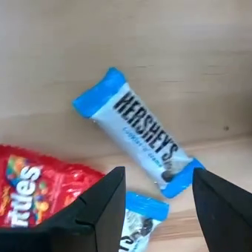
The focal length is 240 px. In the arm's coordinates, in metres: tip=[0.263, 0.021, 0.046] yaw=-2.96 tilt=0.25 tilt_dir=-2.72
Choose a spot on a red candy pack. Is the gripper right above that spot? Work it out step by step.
Red candy pack: pixel (32, 184)
Spot straight below the gripper: (138, 147)
Offset right in the picture ≈ -0.064 m
Offset up in the picture ≈ -0.021 m
Picture right, in the arm's axes = (cos(yaw), sin(yaw)) = (cos(-2.96), sin(-2.96)) = (-0.984, -0.181)
Picture up, in the arm's axes = (-sin(yaw), cos(yaw)) = (0.181, -0.984)
Move = offset right × picture right + offset up × picture up = -0.064 × (-0.984, -0.181) + (-0.021) × (0.181, -0.984) = (0.059, 0.032) m
New position = tip + move = (0.263, 0.021) + (0.059, 0.032) = (0.322, 0.053) m
Length of the move = √(0.059² + 0.032²) = 0.067 m
Lined up (within 0.02 m)? 0.067 ≥ 0.02, so no
